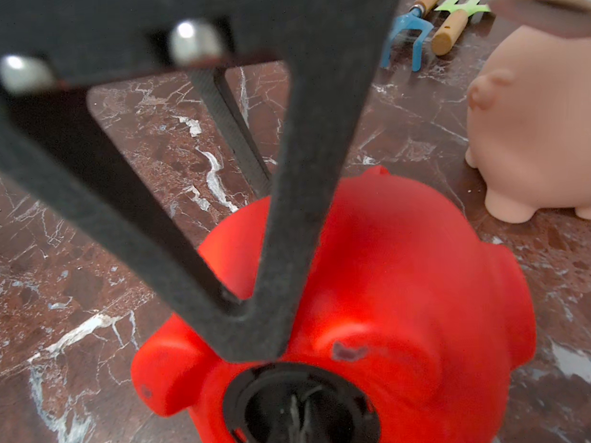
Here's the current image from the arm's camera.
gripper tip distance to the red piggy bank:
46 mm.
